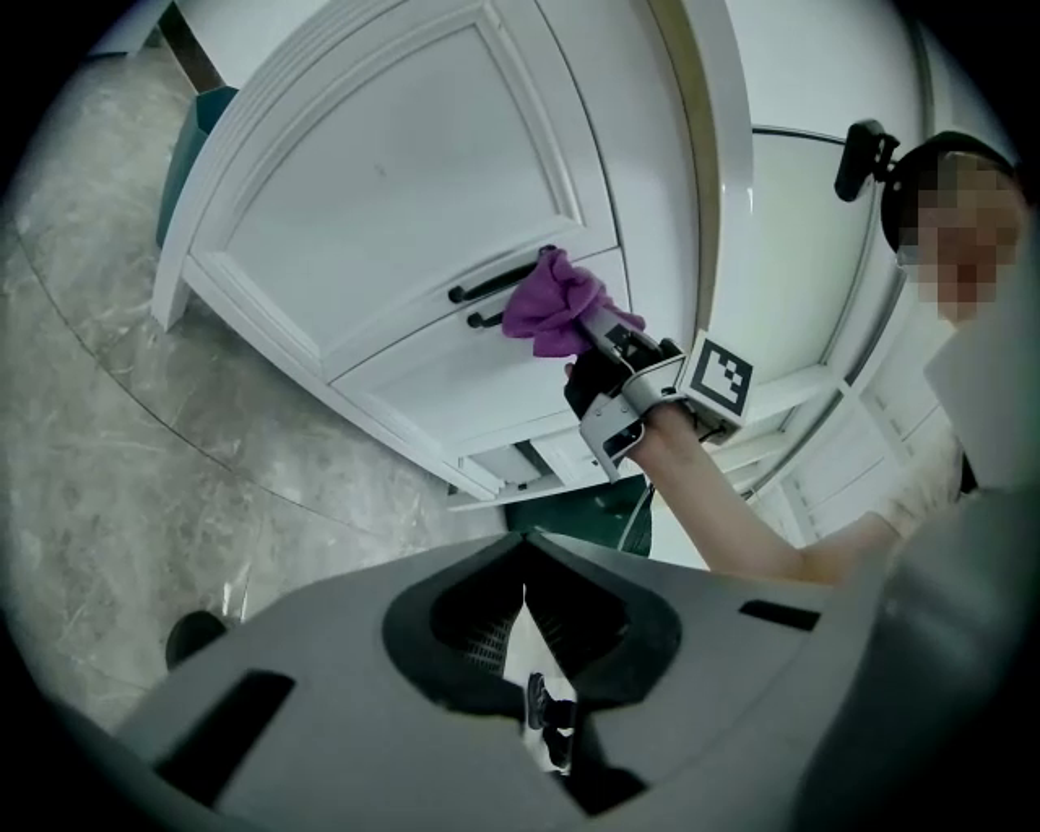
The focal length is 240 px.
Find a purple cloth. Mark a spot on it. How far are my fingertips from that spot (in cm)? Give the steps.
Where the fingertips would meet: pixel (538, 526), depth ≈ 11.0 cm
Purple cloth: pixel (558, 293), depth ≈ 22.2 cm
Forward = object depth - fingertip depth = 22.2 - 11.0 = 11.2 cm
Right of the fingertips ≈ 2.7 cm
Down from the fingertips ≈ -17.0 cm
Straight-line distance = √(forward² + right² + down²) = √(11.2² + 2.7² + (-17.0)²) = 20.5 cm
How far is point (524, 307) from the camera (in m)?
0.236
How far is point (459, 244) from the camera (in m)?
0.208
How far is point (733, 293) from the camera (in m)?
0.225
